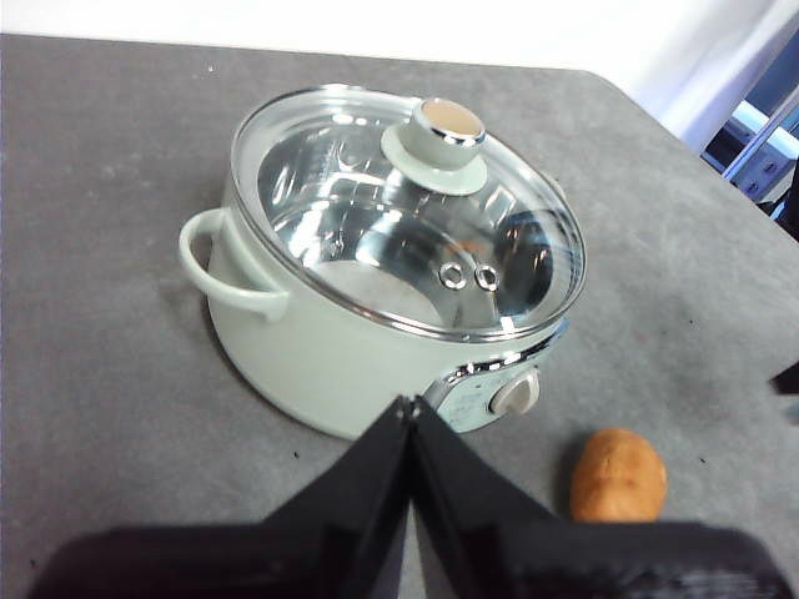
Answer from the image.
How much reach is still needed along the approach axis to get level with the potato, in m? A rough figure will do. Digits only. 0.21
For pointing straight at the potato, is the needed shift up or down in the camera frame? down
Which side of the fingers is the potato on, and how far over, in m? A rough figure will do. 0.14 to the right
How far ahead of the fingertips, along the approach axis, is the pot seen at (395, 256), in m? A rough figure will do. Digits only. 0.35
